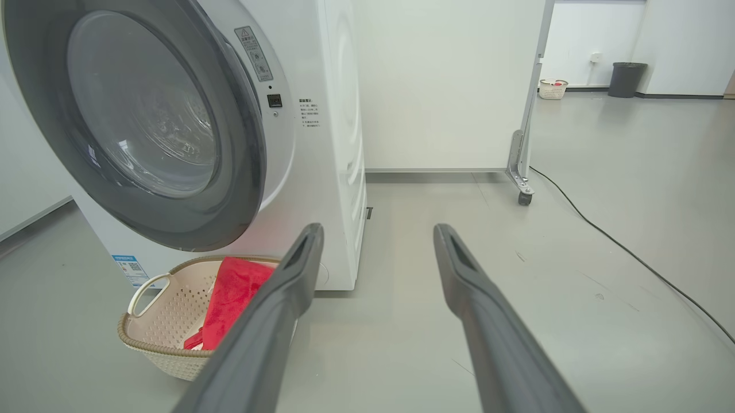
(1) Estimate how far from the lens the spot at pixel <332, 330> is. A rough figure will do. Don't use digits.
Solution: Six hundred ten millimetres.
(2) The spot at pixel <494, 166> and the spot at pixel <92, 22>: which one is nearer to the camera?
Solution: The spot at pixel <92, 22>.
(3) Tell me the distance from the viewpoint to the spot at pixel <181, 341>. A rough figure will do. Don't use digits.
Solution: Five hundred sixty-four millimetres.
